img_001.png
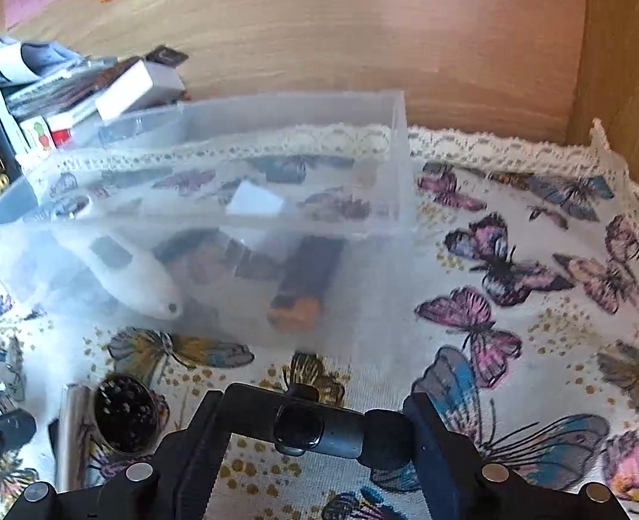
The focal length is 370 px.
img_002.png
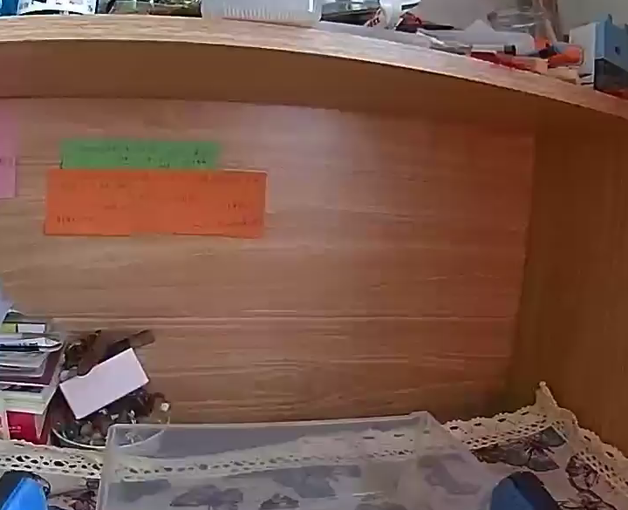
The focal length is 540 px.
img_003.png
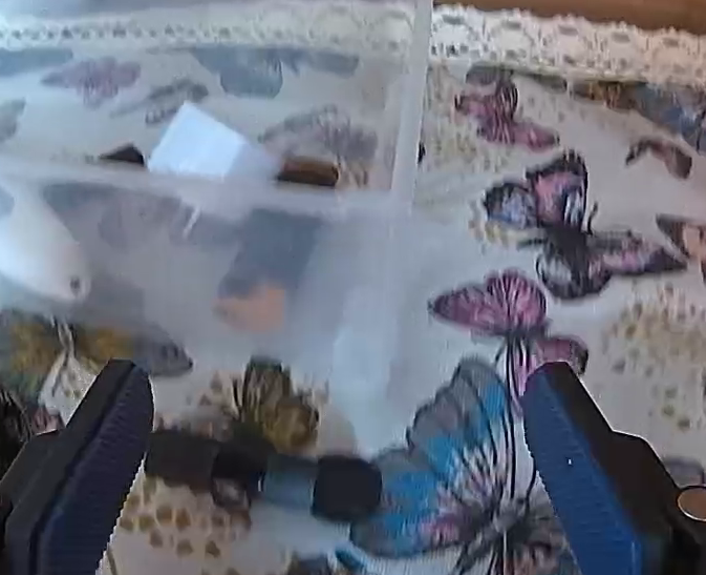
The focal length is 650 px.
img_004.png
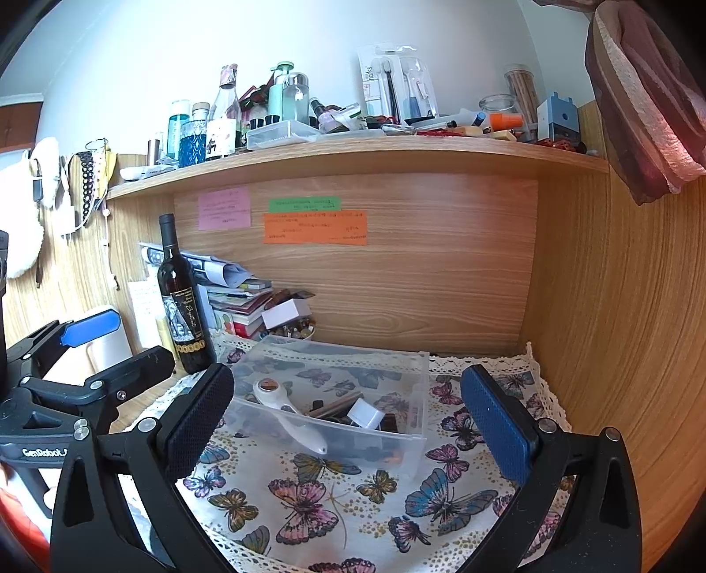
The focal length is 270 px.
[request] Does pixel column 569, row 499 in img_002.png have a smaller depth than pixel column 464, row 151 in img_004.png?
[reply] No.
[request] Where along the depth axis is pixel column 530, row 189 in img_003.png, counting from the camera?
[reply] 259 mm.
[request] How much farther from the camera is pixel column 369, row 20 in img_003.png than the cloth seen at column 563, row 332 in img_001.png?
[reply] 181 mm.
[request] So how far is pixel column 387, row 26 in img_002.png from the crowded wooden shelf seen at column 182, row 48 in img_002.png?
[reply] 124 mm.
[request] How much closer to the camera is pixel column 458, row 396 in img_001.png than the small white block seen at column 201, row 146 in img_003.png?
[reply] 75 mm.
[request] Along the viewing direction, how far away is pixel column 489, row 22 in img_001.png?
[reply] 284 mm.
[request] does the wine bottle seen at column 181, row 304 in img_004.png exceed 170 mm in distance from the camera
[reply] Yes.
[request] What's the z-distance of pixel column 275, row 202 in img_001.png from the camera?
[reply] 177 mm.
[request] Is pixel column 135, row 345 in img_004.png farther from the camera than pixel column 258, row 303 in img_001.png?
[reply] Yes.
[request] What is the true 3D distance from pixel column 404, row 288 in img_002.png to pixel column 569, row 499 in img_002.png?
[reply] 279 mm.
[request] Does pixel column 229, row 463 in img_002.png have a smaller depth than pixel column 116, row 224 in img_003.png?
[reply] No.
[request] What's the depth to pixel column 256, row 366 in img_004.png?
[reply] 455 mm.
